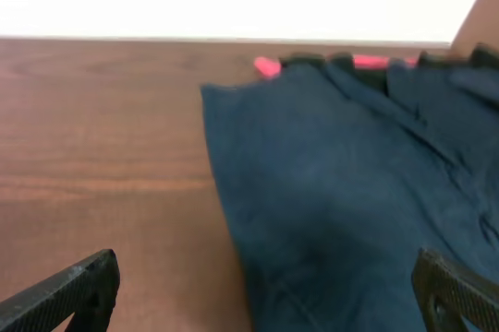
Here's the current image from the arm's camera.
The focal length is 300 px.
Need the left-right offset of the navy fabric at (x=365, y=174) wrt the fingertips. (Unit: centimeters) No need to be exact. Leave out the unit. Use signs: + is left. -12
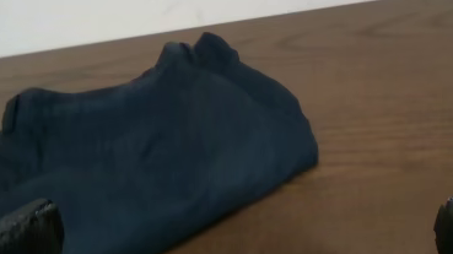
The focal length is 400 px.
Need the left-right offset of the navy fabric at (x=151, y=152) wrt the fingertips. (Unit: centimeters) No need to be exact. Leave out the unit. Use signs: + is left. 8
